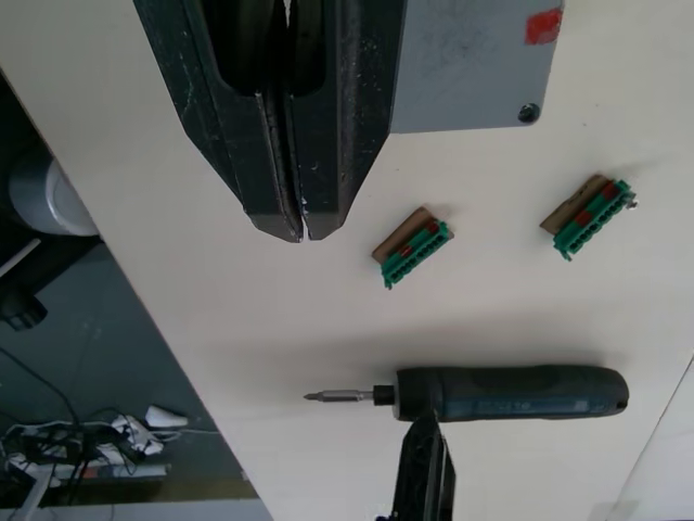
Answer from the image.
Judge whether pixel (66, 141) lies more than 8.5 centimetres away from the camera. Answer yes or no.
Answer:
yes
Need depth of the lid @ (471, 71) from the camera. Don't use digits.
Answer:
thirteen centimetres
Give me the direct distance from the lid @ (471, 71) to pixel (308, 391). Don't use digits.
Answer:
twenty-six centimetres
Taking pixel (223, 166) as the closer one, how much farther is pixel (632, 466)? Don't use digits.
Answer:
thirty-five centimetres
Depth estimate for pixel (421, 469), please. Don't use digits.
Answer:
twenty-five centimetres
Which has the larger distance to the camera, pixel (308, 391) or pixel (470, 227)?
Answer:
pixel (308, 391)
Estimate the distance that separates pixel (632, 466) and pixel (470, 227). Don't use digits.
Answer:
thirty-six centimetres
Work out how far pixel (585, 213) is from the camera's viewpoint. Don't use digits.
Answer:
twenty-two centimetres
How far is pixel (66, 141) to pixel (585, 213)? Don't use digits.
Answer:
twenty-six centimetres
